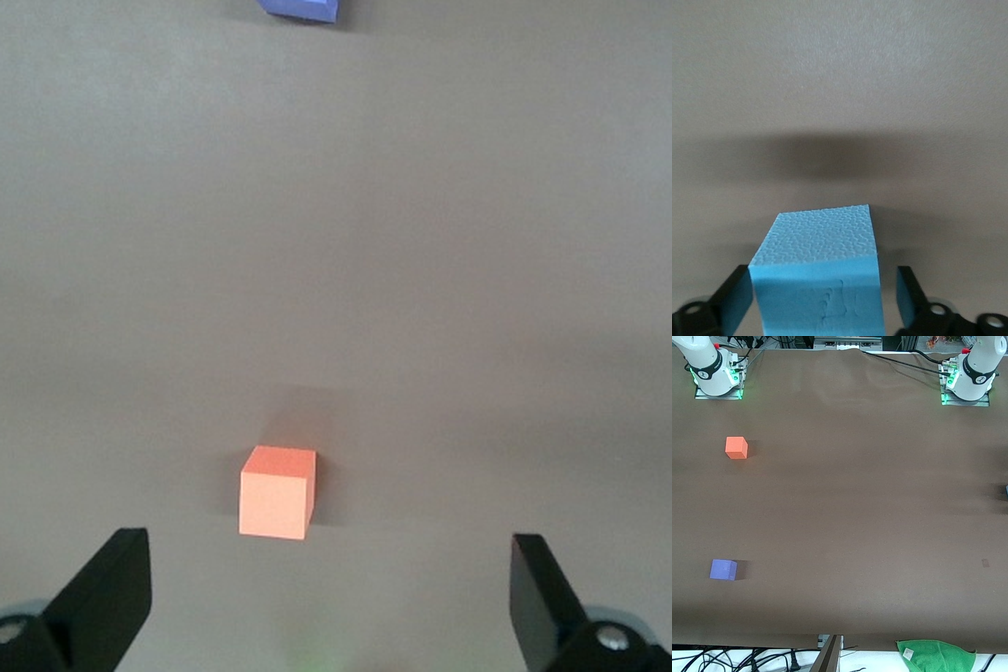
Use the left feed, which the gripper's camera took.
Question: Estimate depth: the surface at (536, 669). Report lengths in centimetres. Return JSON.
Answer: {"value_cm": 12.7}

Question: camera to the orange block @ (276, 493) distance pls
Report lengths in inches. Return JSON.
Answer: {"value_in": 22.1}

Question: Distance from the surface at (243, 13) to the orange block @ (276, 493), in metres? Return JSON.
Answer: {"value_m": 0.417}

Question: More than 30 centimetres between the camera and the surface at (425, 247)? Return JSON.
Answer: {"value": true}

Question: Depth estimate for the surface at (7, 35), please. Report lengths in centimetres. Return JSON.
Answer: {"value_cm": 53.8}

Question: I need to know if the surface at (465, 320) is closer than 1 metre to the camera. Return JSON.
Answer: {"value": true}

